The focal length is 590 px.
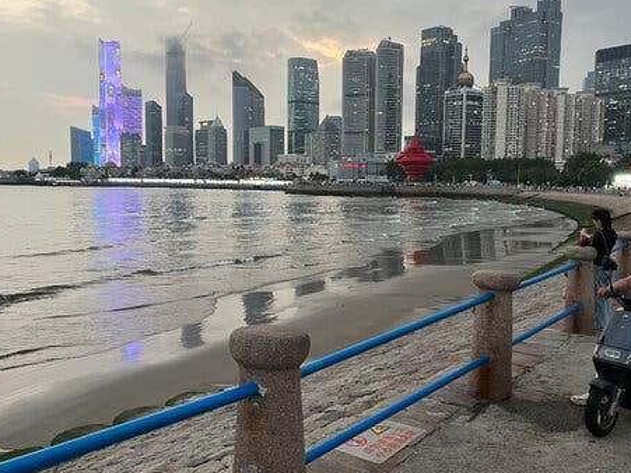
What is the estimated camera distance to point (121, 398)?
10.7 meters

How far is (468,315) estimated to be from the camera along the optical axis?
1467 centimetres

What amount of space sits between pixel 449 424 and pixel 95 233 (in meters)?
48.1

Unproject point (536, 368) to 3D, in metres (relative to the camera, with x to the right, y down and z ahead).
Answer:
(2.65, 1.58, 7.01)

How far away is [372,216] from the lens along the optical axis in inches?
2966

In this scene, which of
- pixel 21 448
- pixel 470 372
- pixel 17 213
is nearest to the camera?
pixel 470 372

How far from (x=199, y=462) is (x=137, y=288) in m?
16.7

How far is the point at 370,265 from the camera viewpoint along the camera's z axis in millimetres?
28019

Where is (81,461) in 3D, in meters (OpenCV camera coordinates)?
(-2.85, 2.75, 7.38)

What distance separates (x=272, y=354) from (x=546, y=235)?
42.2 meters

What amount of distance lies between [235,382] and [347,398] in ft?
12.1

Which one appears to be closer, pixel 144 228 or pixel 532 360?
pixel 532 360

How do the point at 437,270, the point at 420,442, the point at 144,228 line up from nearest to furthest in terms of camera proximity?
the point at 420,442
the point at 437,270
the point at 144,228

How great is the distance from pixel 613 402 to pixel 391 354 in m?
6.28

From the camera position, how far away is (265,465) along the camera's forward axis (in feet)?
10.9

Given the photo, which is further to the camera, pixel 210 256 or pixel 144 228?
pixel 144 228

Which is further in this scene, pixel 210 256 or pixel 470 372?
pixel 210 256

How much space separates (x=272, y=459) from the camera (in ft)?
10.9

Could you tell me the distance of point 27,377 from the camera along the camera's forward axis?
12.1 m

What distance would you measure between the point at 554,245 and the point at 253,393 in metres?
34.3

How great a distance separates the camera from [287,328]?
3.36m

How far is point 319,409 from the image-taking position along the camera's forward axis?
25.9 feet

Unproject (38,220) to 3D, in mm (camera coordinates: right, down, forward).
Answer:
(-29927, -1719, 65686)
